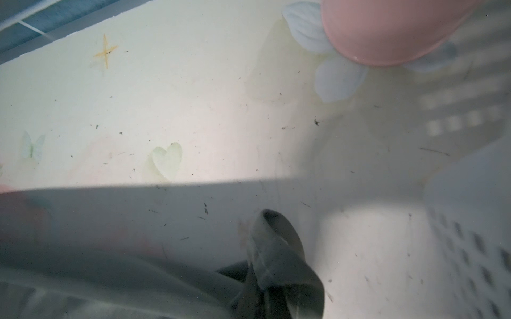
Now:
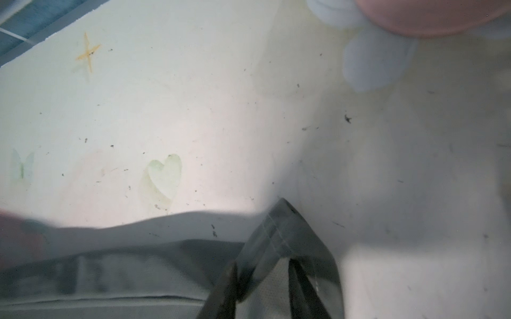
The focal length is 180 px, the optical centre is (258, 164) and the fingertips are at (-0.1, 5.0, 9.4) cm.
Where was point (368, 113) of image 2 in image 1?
[331, 119]
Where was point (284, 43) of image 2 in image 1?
[271, 60]
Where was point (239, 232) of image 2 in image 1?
[227, 210]
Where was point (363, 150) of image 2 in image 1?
[326, 147]
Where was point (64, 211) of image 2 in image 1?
[70, 189]
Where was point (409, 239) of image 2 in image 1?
[357, 217]
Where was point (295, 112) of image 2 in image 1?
[277, 115]
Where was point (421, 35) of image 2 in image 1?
[371, 65]
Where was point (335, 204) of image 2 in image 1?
[304, 188]
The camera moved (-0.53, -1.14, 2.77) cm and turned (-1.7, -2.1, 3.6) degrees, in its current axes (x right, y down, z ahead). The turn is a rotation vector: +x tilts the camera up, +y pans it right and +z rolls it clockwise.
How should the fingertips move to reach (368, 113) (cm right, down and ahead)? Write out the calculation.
Same point in image 1: (331, 119)
Lens distortion: small
Without the rotation = (331, 119) rotated by (1.7, 2.1, -3.6) degrees = (336, 108)
Shift in x = 336 − 368 = -32 px
Pixels from centre = 336 − 258 = 78 px
Depth = (focal length × move right − pixels from centre × move ahead) / shift = (180 × (-0.53) − 78 × 2.77) / (-32) = (-95.4 − 216.06) / (-32) = -311.46 / (-32) = 9.7 cm
Right of the camera ≈ 5.9 cm
Down from the camera ≈ -2.6 cm
Offset = (right, down, depth) − fingertips = (5.9, -2.6, 9.7) − (-0.1, 5.0, 9.4) = (6.0, -7.6, 0.3) cm
Between the fingers? no
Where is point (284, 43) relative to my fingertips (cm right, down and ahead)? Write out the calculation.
Same point in image 1: (271, 60)
Lens distortion: small, but non-square pixels can throw off triangulation
Estimated depth ≈ 11.2 cm
Right of the camera ≈ 1.6 cm
Down from the camera ≈ -7.1 cm
Offset = (right, down, depth) − fingertips = (1.6, -7.1, 11.2) − (-0.1, 5.0, 9.4) = (1.7, -12.1, 1.8) cm
Between the fingers? no
